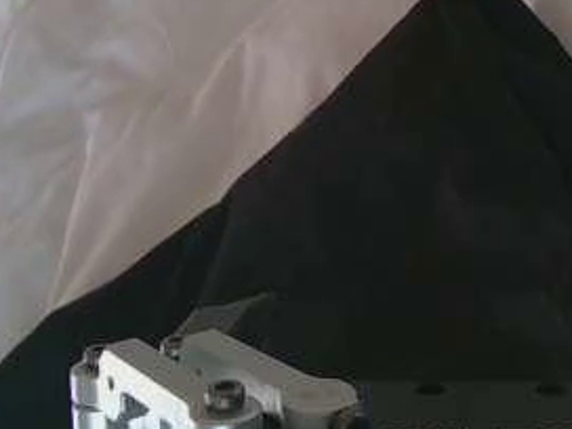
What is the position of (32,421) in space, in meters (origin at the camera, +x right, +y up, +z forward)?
(-0.110, -0.091, 0.403)

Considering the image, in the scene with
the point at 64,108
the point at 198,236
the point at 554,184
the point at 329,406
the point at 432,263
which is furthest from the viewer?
the point at 64,108

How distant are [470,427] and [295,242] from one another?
20.2cm

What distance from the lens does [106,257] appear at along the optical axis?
44.7cm

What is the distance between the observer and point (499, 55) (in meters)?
0.276

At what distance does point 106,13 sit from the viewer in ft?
2.018

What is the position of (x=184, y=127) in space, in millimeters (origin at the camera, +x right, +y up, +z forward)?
(-53, 48, 457)

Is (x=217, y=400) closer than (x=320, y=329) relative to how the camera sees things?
Yes

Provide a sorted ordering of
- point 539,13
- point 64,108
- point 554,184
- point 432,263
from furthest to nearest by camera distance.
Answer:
point 64,108 → point 539,13 → point 432,263 → point 554,184

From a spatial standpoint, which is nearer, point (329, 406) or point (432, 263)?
point (329, 406)

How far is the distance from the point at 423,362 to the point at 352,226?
0.068 metres

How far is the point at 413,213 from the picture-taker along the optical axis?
282 mm

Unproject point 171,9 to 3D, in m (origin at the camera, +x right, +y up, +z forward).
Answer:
(-0.074, 0.135, 0.549)

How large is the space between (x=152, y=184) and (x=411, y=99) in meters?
0.184

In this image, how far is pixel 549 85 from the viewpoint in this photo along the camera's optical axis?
0.842 ft

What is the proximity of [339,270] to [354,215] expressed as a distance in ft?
0.069

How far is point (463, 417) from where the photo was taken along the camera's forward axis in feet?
0.422

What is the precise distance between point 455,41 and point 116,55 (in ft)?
1.077

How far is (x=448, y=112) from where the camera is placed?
0.287 m

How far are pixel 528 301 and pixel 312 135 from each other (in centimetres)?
14.7

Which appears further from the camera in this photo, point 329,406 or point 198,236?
point 198,236

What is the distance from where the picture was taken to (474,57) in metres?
0.287

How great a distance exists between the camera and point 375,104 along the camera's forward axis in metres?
0.325
